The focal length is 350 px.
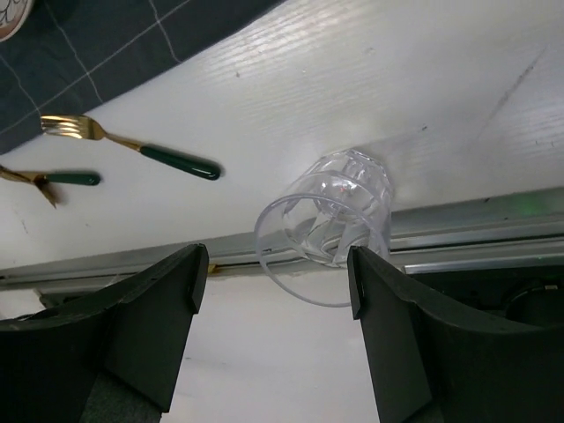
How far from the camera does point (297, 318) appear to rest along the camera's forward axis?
37.3cm

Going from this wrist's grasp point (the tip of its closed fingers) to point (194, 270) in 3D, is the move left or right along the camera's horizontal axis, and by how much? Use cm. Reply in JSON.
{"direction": "left", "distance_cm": 3.3}

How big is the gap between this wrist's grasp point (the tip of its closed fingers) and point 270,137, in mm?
150

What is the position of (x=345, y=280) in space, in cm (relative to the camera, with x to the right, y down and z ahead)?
(5.1, 6.7, 32.1)

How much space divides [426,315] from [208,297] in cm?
36.8

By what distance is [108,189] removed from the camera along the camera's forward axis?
383 millimetres

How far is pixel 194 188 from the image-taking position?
0.337 metres

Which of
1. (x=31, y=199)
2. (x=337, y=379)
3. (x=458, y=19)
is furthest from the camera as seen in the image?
(x=31, y=199)

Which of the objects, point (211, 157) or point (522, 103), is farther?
point (211, 157)

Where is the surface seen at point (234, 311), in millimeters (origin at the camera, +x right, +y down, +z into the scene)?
(-65, 121, 407)

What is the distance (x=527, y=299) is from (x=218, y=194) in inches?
10.42

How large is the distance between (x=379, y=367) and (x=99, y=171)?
1.203 ft

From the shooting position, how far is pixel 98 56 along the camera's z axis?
29.2cm

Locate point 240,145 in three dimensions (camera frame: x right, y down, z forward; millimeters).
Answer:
(-42, -53, 292)

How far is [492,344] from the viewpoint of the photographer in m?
0.047

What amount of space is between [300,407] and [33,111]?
48.2cm

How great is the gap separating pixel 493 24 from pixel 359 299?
0.172 m

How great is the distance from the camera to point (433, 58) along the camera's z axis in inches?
8.24

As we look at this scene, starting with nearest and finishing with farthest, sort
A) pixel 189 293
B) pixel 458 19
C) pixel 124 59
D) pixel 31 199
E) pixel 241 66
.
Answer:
pixel 189 293
pixel 458 19
pixel 241 66
pixel 124 59
pixel 31 199

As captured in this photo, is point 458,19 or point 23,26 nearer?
point 458,19

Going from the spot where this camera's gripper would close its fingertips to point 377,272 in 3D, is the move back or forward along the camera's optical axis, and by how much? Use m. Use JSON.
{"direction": "back", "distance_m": 0.039}

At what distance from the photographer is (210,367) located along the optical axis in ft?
1.645

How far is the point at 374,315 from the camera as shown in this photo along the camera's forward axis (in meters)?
0.113

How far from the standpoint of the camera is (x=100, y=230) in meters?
0.431

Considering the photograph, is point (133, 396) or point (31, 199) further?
point (31, 199)

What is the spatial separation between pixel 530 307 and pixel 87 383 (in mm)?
270

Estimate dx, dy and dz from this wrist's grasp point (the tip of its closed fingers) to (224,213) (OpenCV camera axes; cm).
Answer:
(-5.9, -1.4, 19.1)
